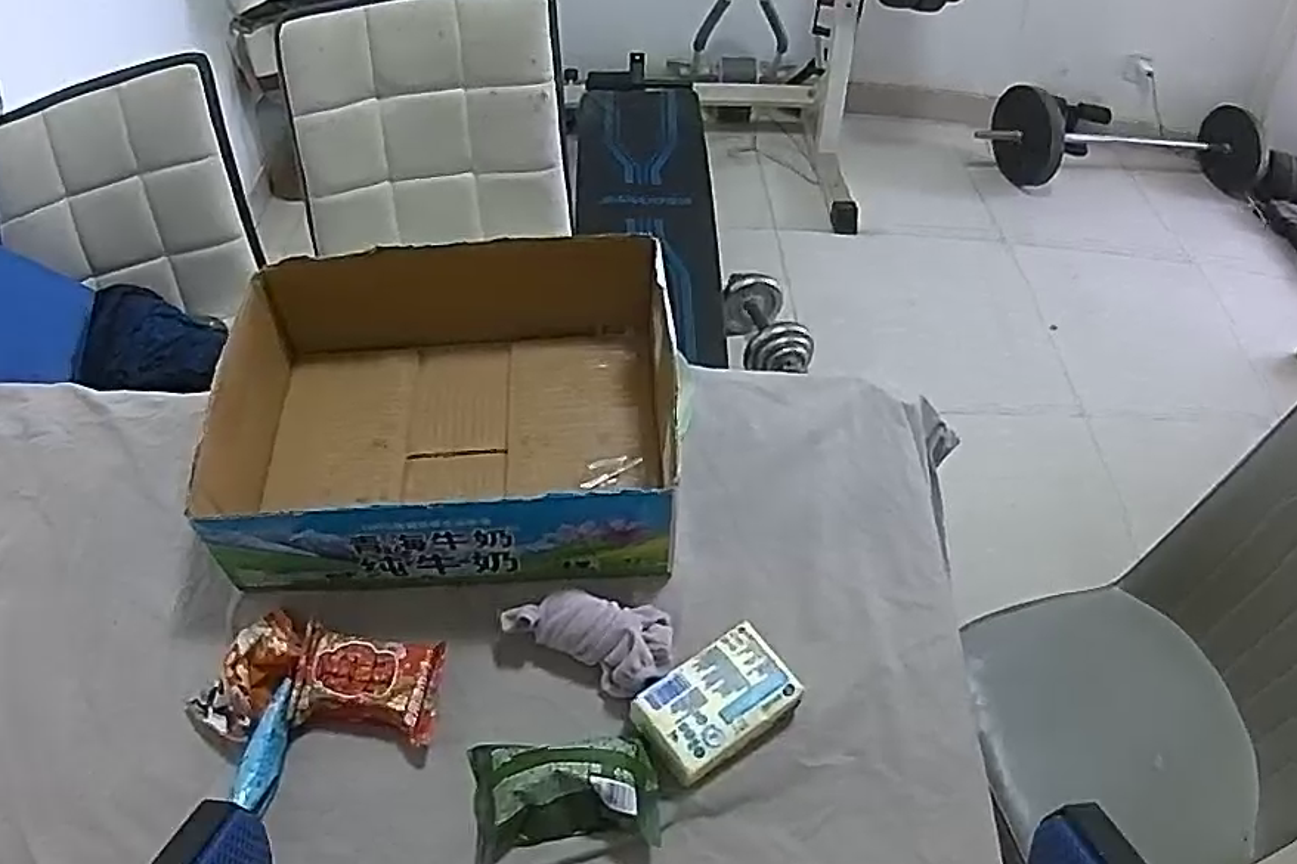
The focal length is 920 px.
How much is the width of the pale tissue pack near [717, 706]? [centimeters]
about 7.2 cm

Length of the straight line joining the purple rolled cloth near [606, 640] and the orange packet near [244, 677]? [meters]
about 0.253 m

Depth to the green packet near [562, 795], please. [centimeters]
about 55.0 cm

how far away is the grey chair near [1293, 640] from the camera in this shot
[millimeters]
about 817 mm

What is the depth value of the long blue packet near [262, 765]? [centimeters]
about 54.8 cm

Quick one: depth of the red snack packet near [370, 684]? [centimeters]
about 59.3 cm

